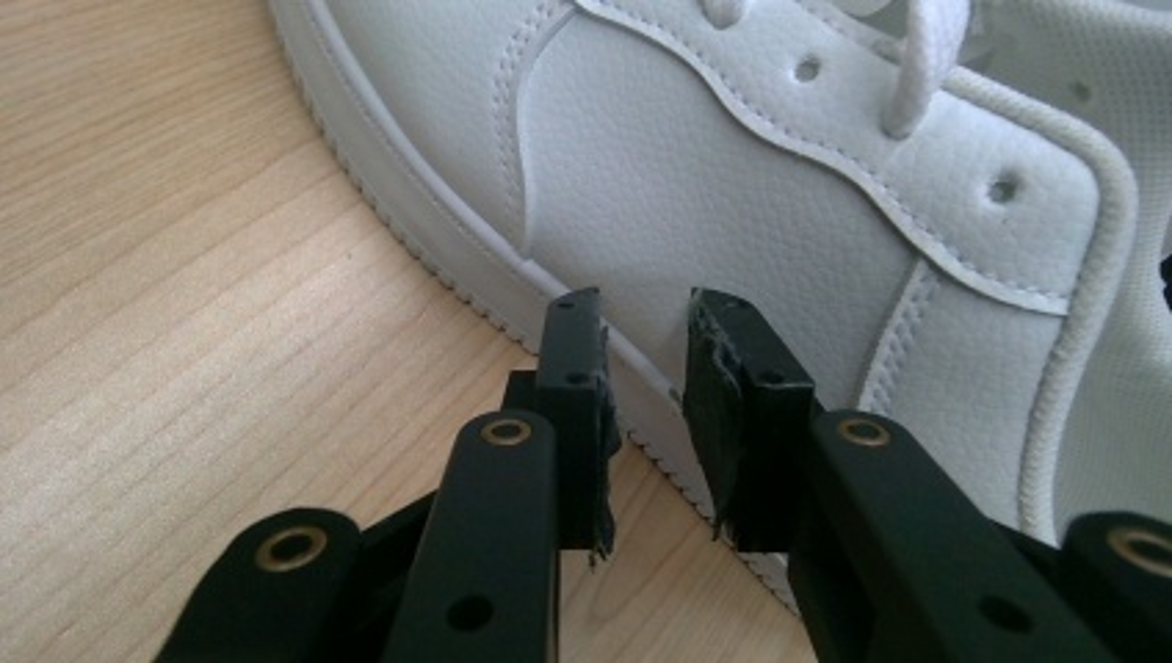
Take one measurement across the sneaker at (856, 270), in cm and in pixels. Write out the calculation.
Physical size ≈ 14.7 cm
Opposite edges: (438, 270), (1156, 270)
Size in the image = 1156 − 438 = 718 px
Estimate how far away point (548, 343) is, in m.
0.09
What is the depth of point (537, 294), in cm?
12.6
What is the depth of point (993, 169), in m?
0.08
